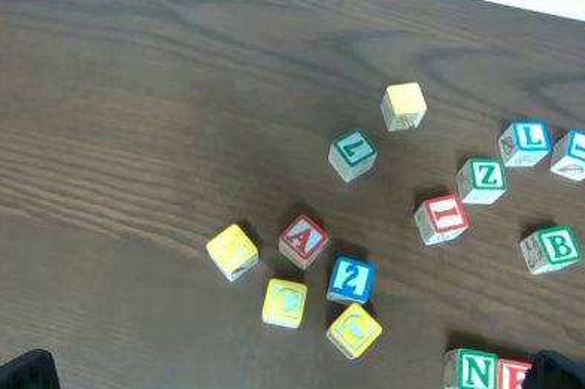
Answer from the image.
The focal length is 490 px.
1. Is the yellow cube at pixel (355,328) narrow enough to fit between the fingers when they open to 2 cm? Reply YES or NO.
NO
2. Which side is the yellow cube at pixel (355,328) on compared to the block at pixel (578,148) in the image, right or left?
left
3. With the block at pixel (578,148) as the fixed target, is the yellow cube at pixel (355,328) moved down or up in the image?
up
